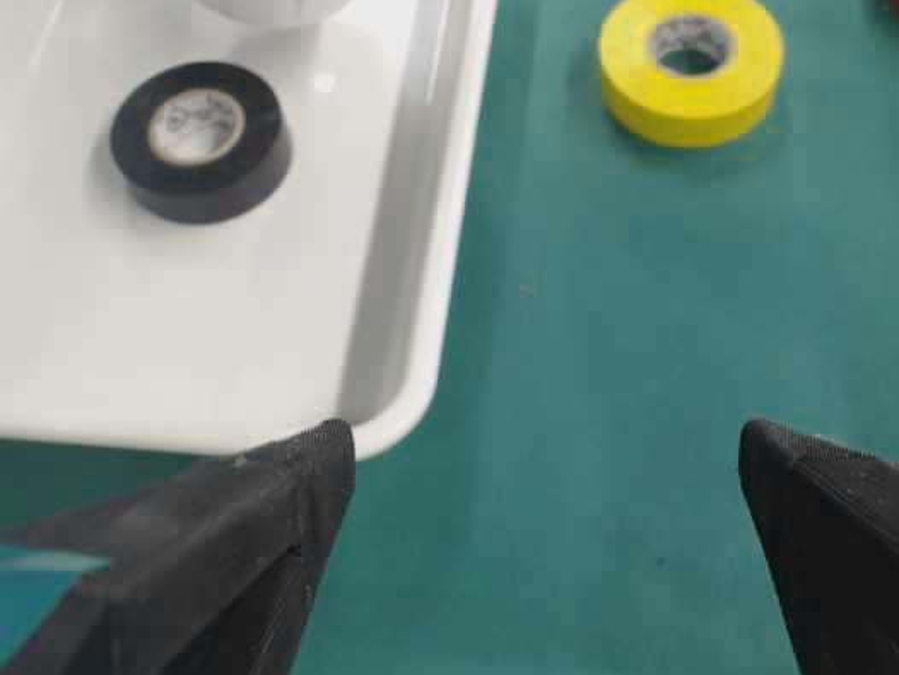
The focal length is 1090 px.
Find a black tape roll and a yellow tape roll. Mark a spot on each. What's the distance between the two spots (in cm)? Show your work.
Black tape roll: at (199, 137), depth ≈ 43.3 cm
Yellow tape roll: at (674, 108), depth ≈ 42.9 cm
Offset across the image ≈ 18.9 cm
Depth offset = 43.3 - 42.9 = 0.4 cm
Straight-line distance = √(offset across the image² + depth offset²) = √(18.9² + 0.4²) = 18.9 cm
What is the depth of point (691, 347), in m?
0.403
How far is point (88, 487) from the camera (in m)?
0.382
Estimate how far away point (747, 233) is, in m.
0.425
